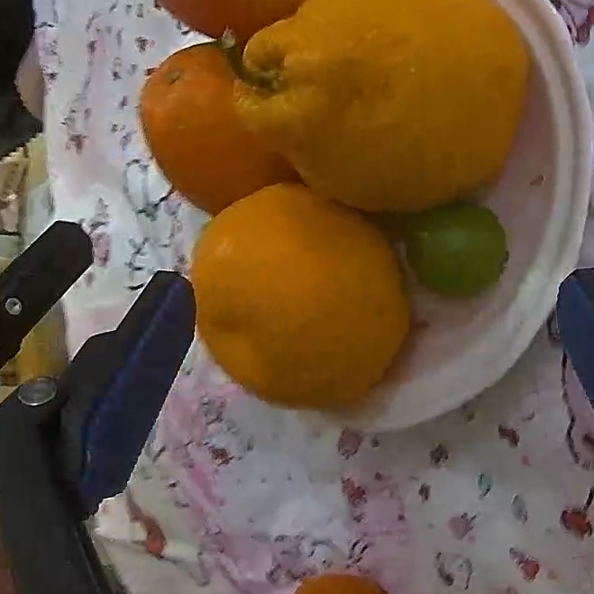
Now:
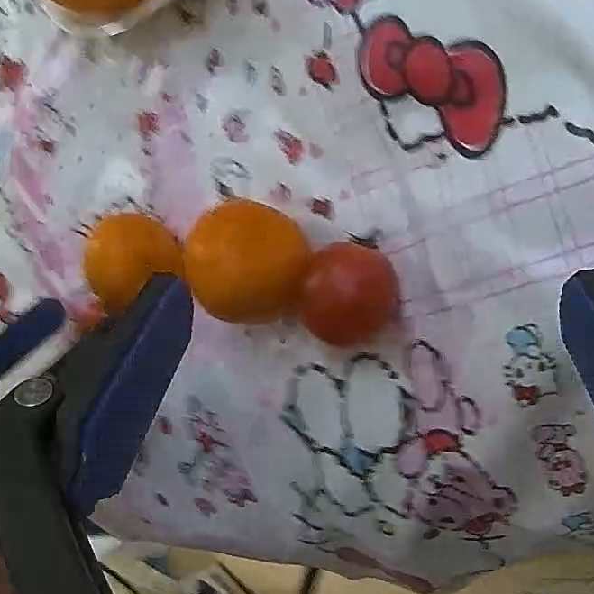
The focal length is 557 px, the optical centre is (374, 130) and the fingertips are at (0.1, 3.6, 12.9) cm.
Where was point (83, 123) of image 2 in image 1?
[264, 447]
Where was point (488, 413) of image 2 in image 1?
out of view
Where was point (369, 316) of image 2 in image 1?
out of view
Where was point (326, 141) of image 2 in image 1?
[566, 570]
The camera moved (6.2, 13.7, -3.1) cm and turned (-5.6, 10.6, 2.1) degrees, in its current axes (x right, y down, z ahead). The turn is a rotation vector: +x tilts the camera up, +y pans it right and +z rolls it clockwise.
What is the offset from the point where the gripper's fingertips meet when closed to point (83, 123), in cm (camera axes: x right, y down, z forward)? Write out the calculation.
In image 1: (264, 447)
Lens distortion: too large to triangulate
Depth by eye ≈ 26.6 cm
Right of the camera ≈ -15.4 cm
Down from the camera ≈ -0.4 cm
From the fingertips = (right, down, depth) - fingertips = (-15.4, -0.4, 26.6) - (0.1, 3.6, 12.9) = (-15.5, -4.0, 13.7) cm
If I closed now, would that point be between the fingertips? no
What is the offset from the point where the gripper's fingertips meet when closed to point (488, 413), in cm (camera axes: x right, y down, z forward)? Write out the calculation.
In image 1: out of view, so can't triangulate
Depth by eye ≈ 14.9 cm
Right of the camera ≈ 3.4 cm
Down from the camera ≈ 8.5 cm
From the fingertips = (right, down, depth) - fingertips = (3.4, 8.5, 14.9) - (0.1, 3.6, 12.9) = (3.3, 4.9, 2.0) cm
If I closed now, would that point be between the fingertips? no
